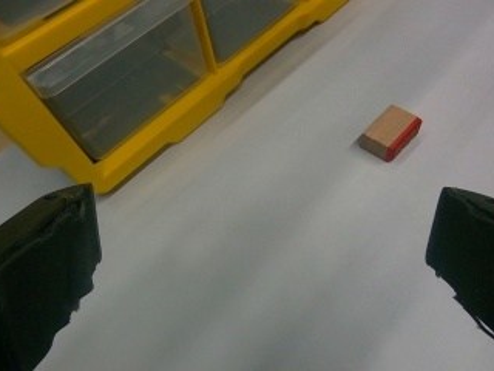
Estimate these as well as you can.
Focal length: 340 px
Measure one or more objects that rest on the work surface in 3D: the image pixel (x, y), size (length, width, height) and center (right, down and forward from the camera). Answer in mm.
small wooden block: [395, 127]; [38, 26, 16]; [100, -33, 238] mm

